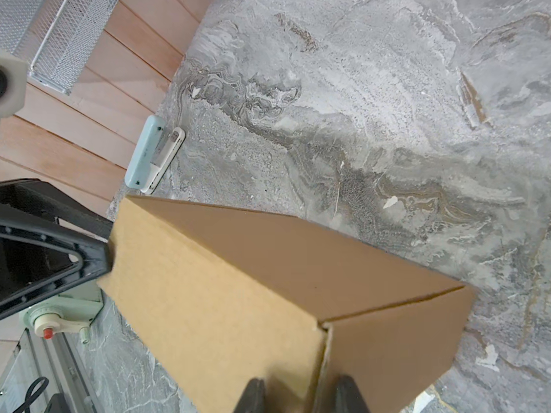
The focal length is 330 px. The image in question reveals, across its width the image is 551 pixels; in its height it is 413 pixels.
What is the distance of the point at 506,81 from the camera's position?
0.748ft

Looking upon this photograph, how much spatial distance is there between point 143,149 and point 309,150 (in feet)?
0.88

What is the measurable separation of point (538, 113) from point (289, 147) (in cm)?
22.0

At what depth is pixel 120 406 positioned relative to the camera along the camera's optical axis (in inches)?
15.56

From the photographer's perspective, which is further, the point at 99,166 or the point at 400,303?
the point at 99,166

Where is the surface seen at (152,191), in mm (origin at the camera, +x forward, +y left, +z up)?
(522, 186, 21)

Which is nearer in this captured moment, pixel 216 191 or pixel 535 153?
pixel 535 153

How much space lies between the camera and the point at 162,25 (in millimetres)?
629

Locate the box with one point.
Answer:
[240,286]

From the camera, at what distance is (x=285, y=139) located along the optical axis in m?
0.37

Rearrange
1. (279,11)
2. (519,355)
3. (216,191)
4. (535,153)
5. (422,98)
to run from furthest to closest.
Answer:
1. (279,11)
2. (216,191)
3. (422,98)
4. (535,153)
5. (519,355)

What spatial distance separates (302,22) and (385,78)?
6.76 inches

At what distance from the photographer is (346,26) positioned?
1.188ft

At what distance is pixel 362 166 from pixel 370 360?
0.677 ft

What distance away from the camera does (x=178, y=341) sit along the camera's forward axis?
0.434 ft

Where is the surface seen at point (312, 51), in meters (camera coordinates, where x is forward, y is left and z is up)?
(0.387, -0.045, 0.170)

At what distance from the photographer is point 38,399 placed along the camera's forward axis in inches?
20.28

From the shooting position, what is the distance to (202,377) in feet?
0.39
